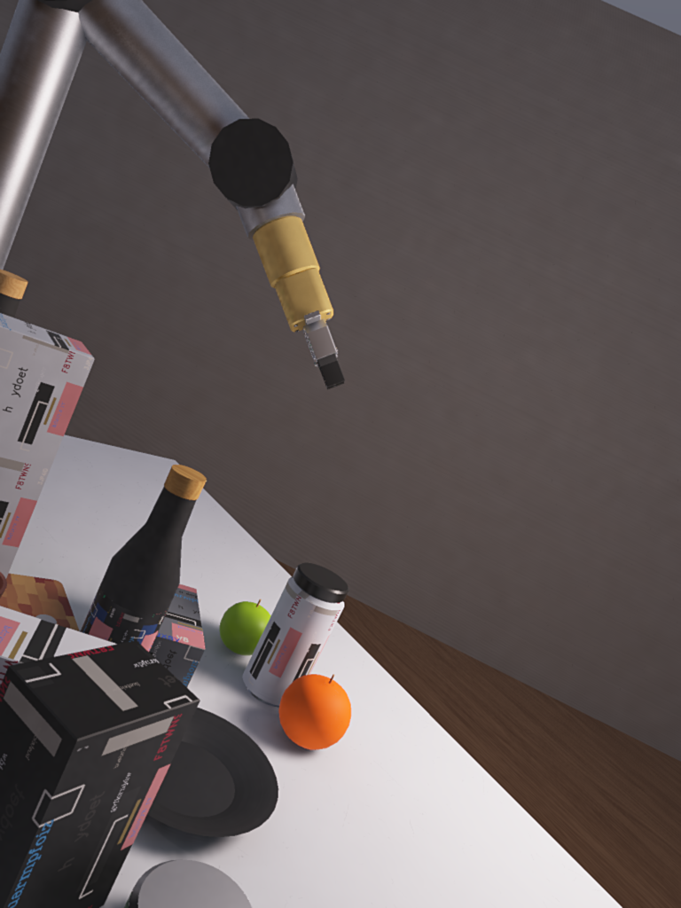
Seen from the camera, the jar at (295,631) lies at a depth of 74 centimetres.
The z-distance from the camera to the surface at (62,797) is 36 centimetres.
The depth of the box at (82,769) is 37 centimetres.
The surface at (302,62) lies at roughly 280 centimetres from the camera.
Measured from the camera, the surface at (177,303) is 298 centimetres away.
